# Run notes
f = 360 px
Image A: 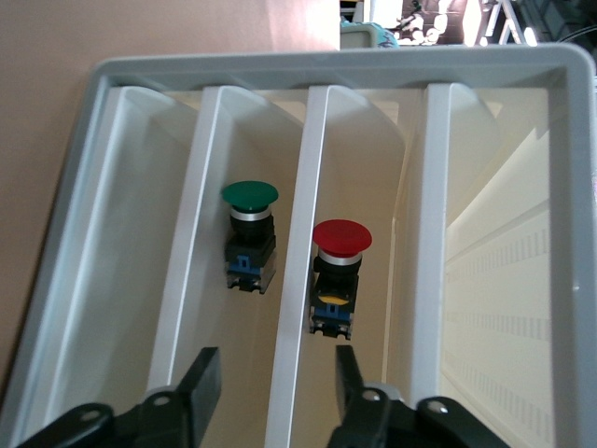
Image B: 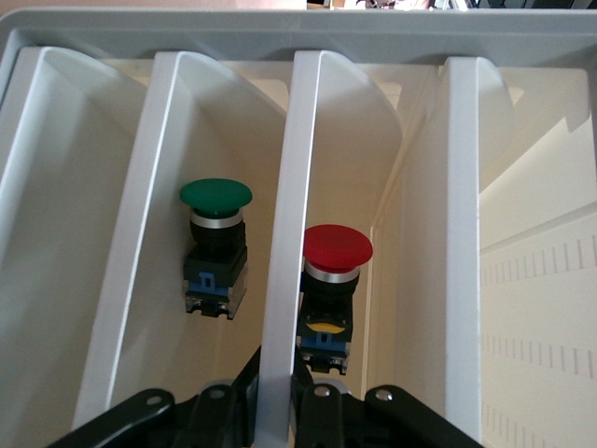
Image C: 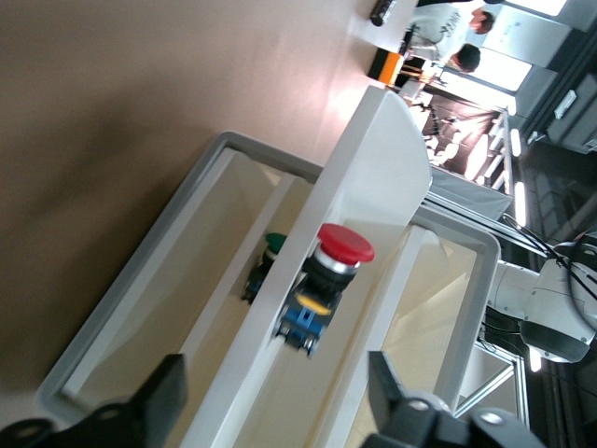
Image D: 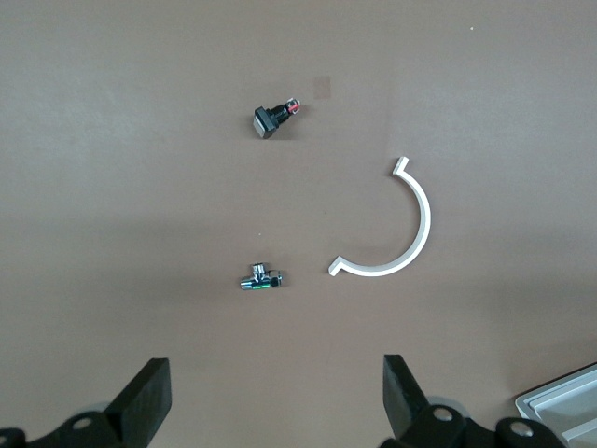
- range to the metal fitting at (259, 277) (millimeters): 525
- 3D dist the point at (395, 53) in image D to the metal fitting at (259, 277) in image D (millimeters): 364
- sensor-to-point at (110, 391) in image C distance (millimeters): 299
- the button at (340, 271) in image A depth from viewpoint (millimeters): 228
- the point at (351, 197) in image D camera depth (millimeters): 519
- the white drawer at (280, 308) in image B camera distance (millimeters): 133
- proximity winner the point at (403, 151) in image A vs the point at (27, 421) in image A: point at (27, 421) in image A
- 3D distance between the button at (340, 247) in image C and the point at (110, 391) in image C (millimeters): 242
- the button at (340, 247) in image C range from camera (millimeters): 199
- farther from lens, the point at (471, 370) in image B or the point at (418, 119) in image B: point at (418, 119) in image B
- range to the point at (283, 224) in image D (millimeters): 527
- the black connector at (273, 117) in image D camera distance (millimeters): 468
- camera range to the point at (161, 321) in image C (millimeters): 364
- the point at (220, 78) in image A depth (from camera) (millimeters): 221
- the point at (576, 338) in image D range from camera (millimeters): 549
